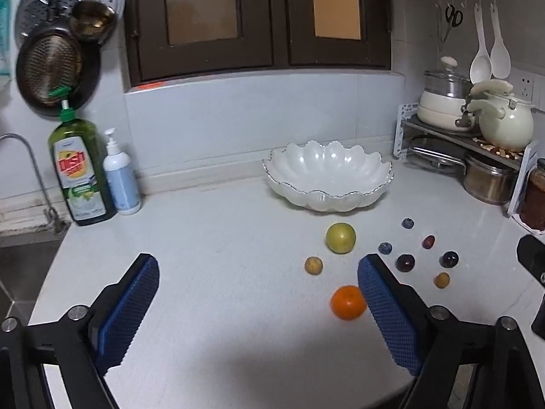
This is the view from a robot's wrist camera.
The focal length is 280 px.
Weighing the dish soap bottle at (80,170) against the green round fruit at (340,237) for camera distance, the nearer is the green round fruit.
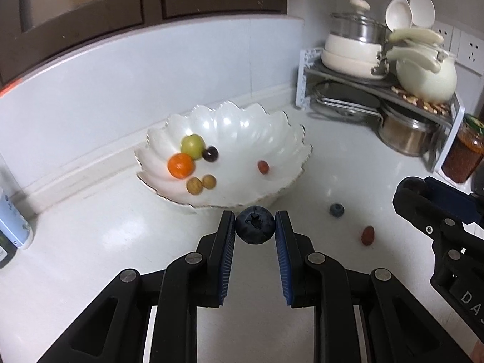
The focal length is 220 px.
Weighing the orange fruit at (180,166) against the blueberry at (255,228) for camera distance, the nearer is the blueberry.
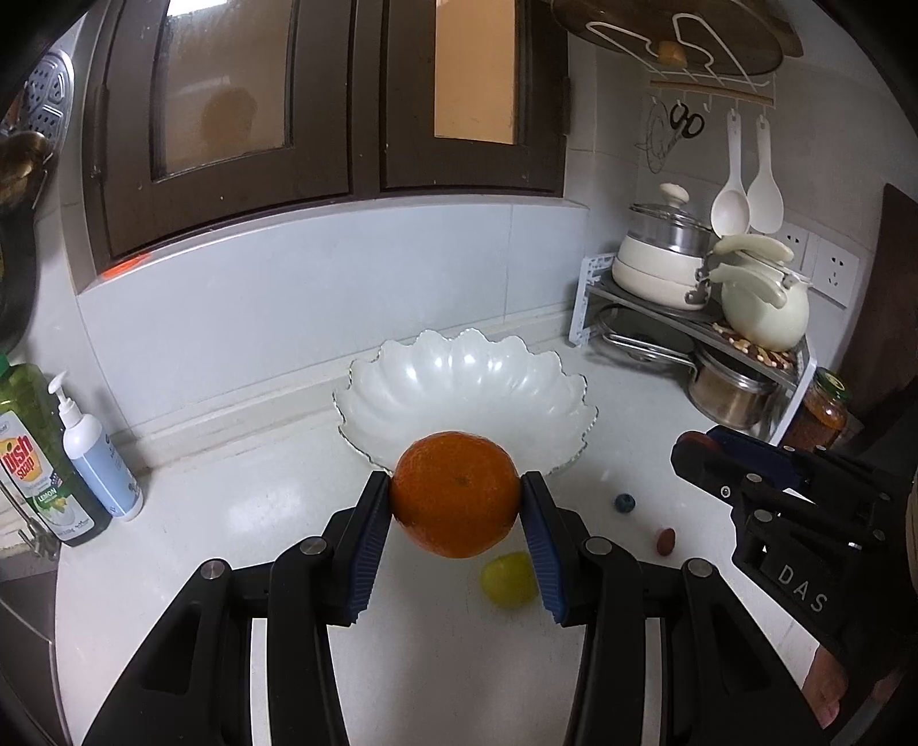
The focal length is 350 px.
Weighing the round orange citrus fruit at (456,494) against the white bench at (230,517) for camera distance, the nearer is the round orange citrus fruit.
